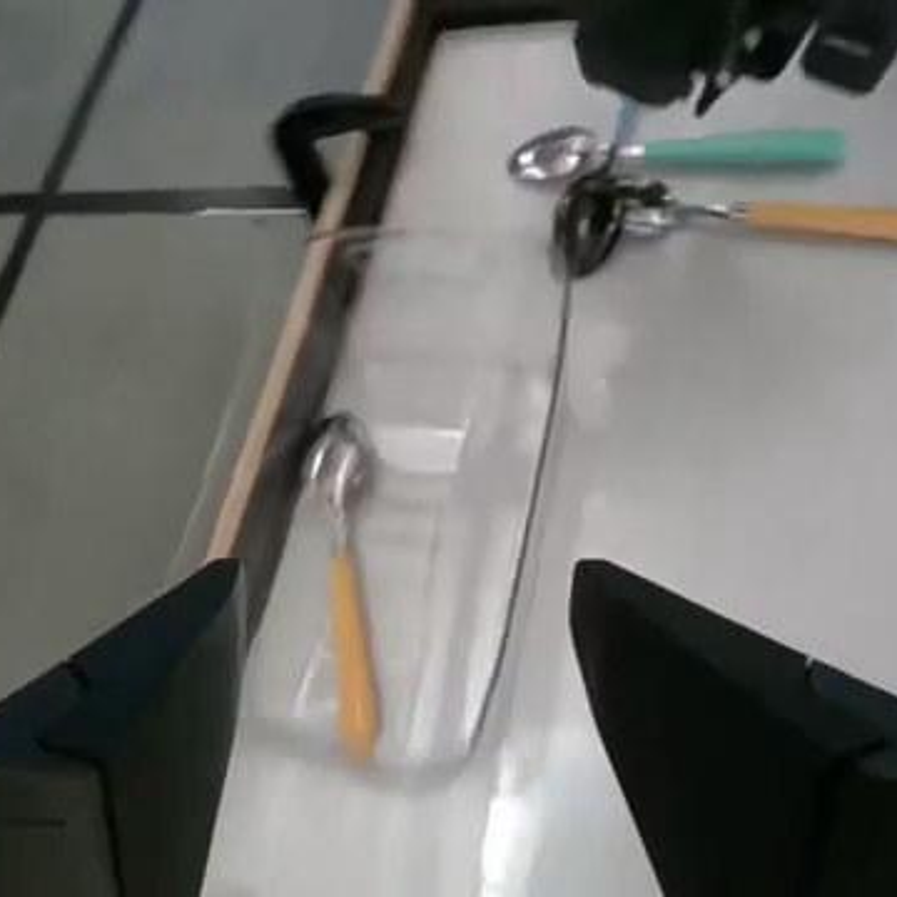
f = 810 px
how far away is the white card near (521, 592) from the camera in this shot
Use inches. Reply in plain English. No white card in view, so I can't say.
Estimate how far from the lens the orange-handled silver spoon near (345, 611) is. Use inches. Reply in plain English. Looking through the camera, the orange-handled silver spoon near (345, 611) is about 17.6 in away.
